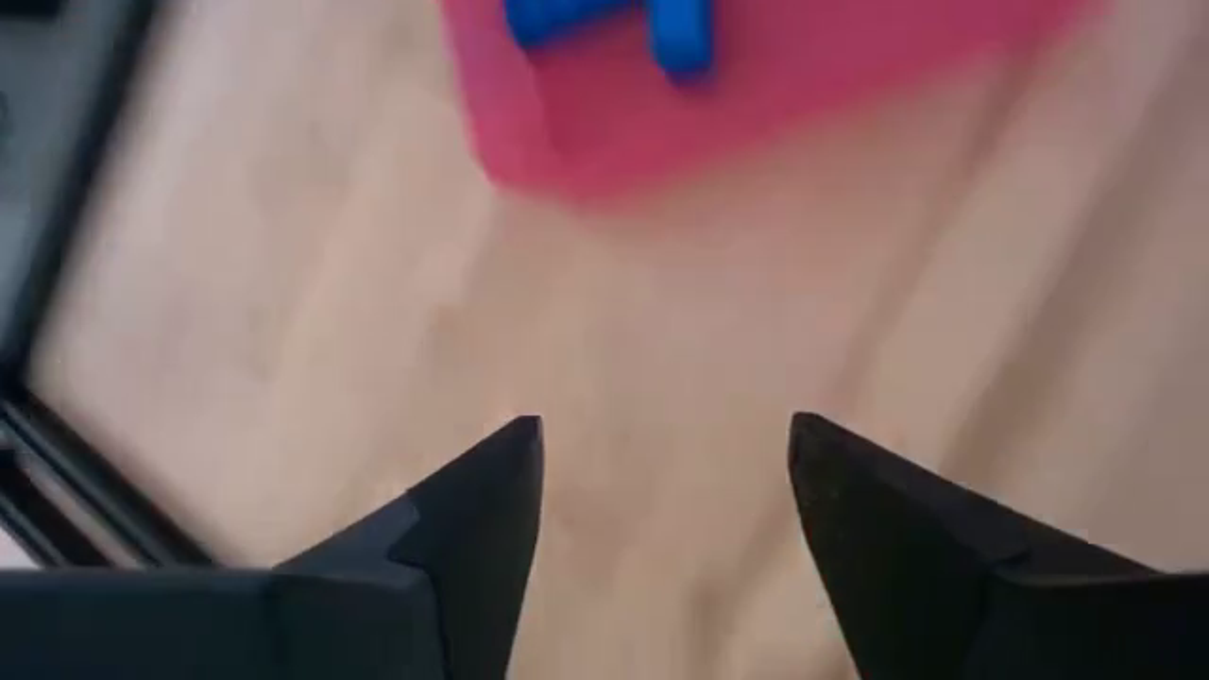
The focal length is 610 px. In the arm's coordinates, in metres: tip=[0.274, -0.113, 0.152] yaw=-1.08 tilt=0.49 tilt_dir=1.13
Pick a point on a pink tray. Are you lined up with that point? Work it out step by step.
Pink tray: pixel (758, 95)
Spot straight below the gripper: (749, 404)
Error right in the image ≈ 0.006 m
Error up in the image ≈ 0.138 m
Image right, in the arm's axes = (cos(yaw), sin(yaw)) = (cos(-1.08), sin(-1.08)) = (0.471, -0.882)
Image up, in the arm's axes = (-sin(yaw), cos(yaw)) = (0.882, 0.471)
Move = error right × image right + error up × image up = 0.006 × (0.471, -0.882) + 0.138 × (0.882, 0.471) = (0.125, 0.060) m
New position = tip + move = (0.274, -0.113) + (0.125, 0.060) = (0.399, -0.053) m
Distance to move = √(0.125² + 0.060²) = 0.139 m
Lined up (within 0.02 m)? 0.139 ≥ 0.02, so no
